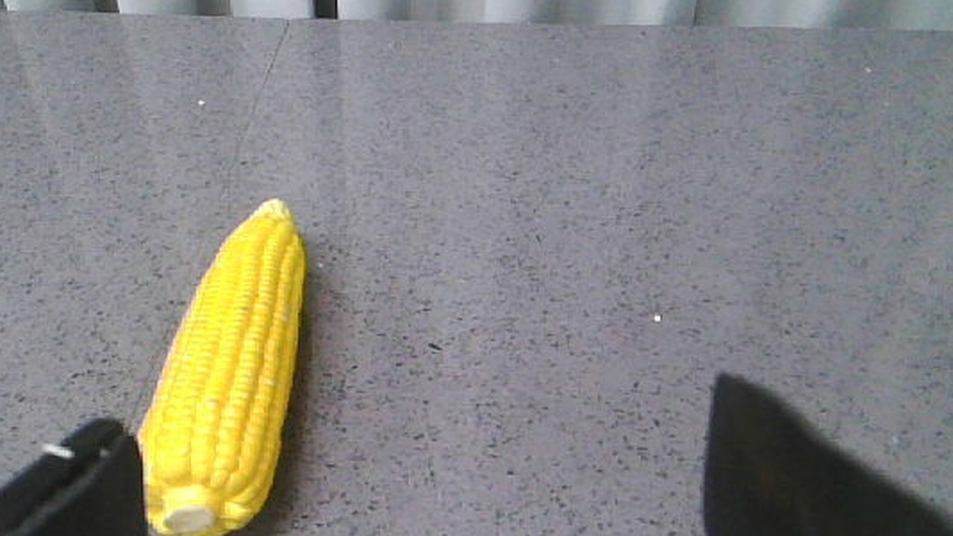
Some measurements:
> Determine how far the end effector tips are from the corn. Report lengths in mm. Number only.
198
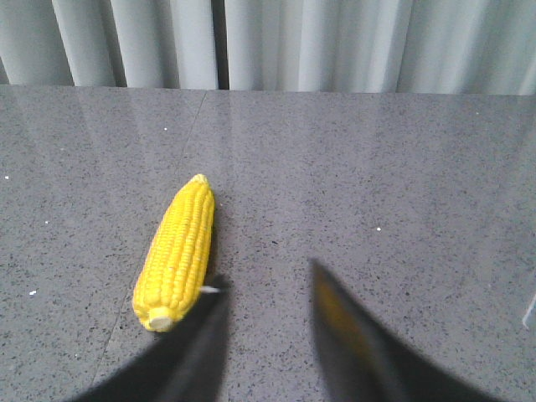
> Determine how far the end effector tips are from the corn. Report lengths in mm. Number only.
200
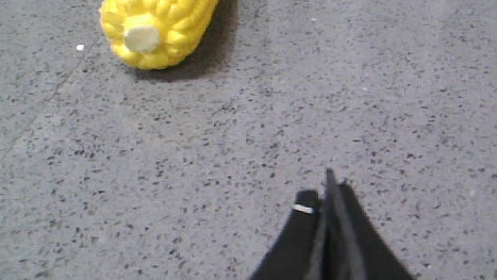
> Determine how far the end effector tips are from the corn. Report lengths in mm. Number only.
161
